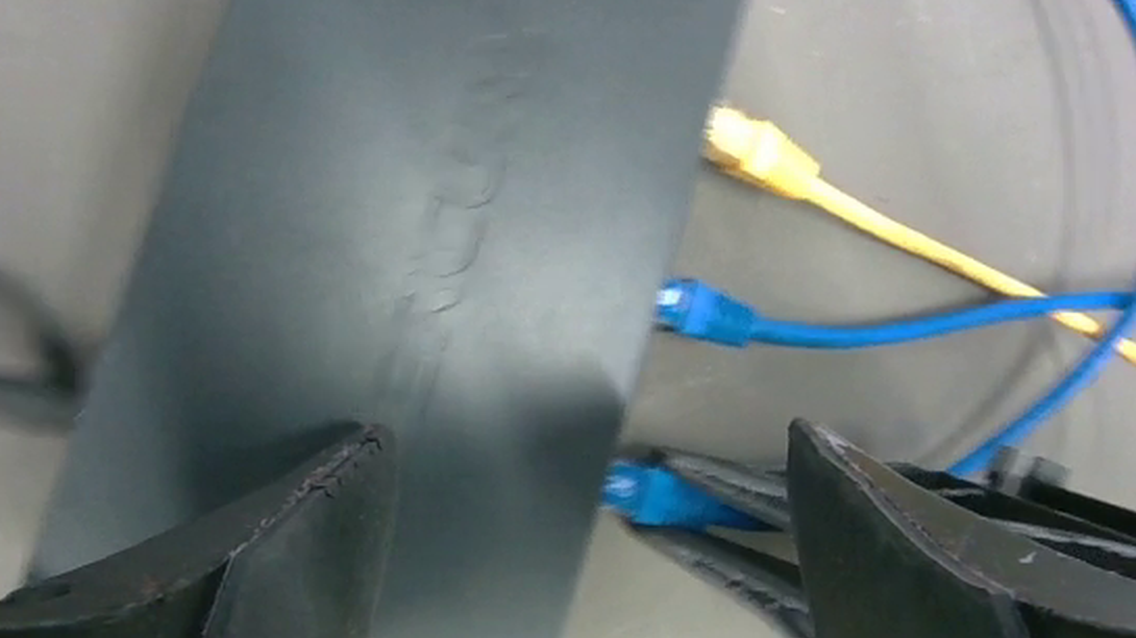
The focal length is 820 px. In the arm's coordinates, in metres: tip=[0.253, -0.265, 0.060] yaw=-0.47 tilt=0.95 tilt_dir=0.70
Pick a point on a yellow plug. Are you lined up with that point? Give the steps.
Yellow plug: at (747, 149)
Spot straight below the gripper: (547, 432)
Error right in the image ≈ 0.058 m
Error up in the image ≈ 0.064 m
Image right, in the arm's axes = (cos(yaw), sin(yaw)) = (cos(-0.47), sin(-0.47)) = (0.892, -0.453)
Image up, in the arm's axes = (-sin(yaw), cos(yaw)) = (0.453, 0.892)
Move = error right × image right + error up × image up = 0.058 × (0.892, -0.453) + 0.064 × (0.453, 0.892) = (0.081, 0.031) m
New position = tip + move = (0.253, -0.265) + (0.081, 0.031) = (0.334, -0.234) m
Length of the move = √(0.081² + 0.031²) = 0.087 m
Lined up (within 0.02 m)? 0.087 ≥ 0.02, so no
